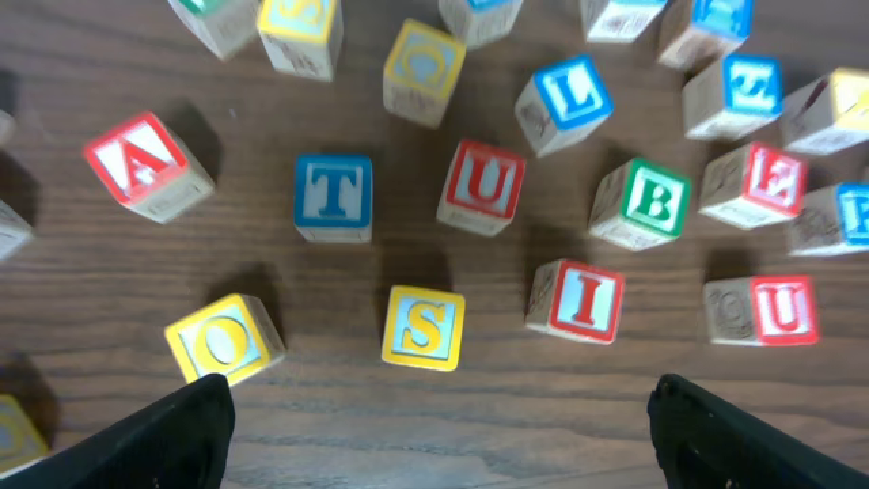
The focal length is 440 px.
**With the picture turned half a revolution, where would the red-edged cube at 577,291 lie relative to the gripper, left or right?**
left

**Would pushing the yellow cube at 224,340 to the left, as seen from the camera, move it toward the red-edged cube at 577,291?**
no

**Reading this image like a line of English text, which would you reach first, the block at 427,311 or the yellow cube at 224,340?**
the yellow cube

